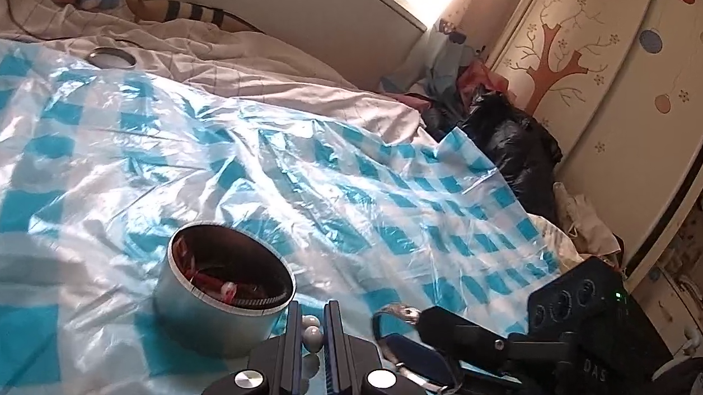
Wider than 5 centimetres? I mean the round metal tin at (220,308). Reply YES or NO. YES
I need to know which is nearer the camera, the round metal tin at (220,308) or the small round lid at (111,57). the round metal tin
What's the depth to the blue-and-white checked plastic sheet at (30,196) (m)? 0.212 metres
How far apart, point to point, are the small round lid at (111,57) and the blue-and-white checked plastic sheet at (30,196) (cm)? 45.9 centimetres
